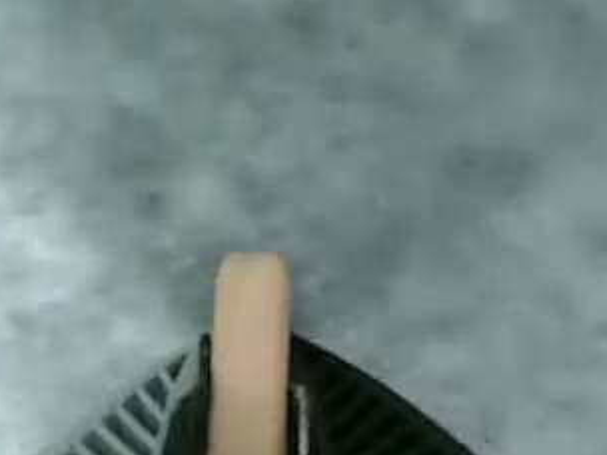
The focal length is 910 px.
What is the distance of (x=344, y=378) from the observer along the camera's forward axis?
0.375ft

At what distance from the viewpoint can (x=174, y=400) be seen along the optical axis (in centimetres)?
10.7

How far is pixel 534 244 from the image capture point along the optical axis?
0.117 metres

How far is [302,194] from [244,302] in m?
0.015

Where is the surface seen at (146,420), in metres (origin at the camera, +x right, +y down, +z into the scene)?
(-0.018, 0.022, 0.106)

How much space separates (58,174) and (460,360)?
59 mm

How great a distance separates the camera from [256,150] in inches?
4.33

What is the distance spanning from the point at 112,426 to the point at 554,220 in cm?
6.0

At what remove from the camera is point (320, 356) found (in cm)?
11.8

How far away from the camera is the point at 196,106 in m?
0.107

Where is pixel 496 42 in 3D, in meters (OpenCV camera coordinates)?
(0.022, -0.021, 0.104)

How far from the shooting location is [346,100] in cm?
10.7

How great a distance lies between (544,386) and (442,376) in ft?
0.049

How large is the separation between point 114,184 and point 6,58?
0.063 feet

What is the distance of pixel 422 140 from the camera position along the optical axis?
0.360 feet

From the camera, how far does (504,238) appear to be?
0.381 ft

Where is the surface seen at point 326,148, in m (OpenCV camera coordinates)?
(0.003, -0.010, 0.110)

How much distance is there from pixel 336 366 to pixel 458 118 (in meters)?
0.035
